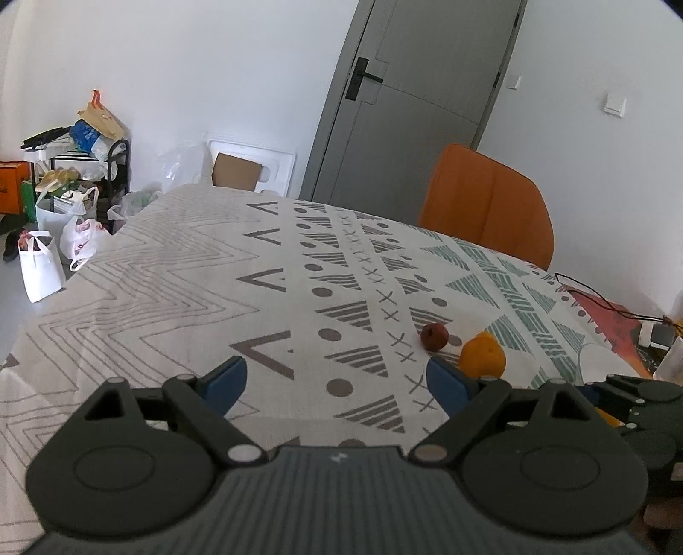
Operator: Is the surface at [278, 30] or the surface at [426, 95] the nearer one?
Robot: surface at [278, 30]
Operator: Is the surface at [190, 172] or the surface at [276, 157] the nearer one?
Robot: surface at [190, 172]
Operator: Roughly how far is the surface at [164, 83] from the surface at [275, 154] in the actual scene, in m?
Robot: 0.74
Operator: Give the depth of the surface at [164, 83] relative to the camera. (Unit: m)
Robot: 1.19
Operator: Find the depth of the surface at [275, 154]. (Unit: m)
Robot: 1.50
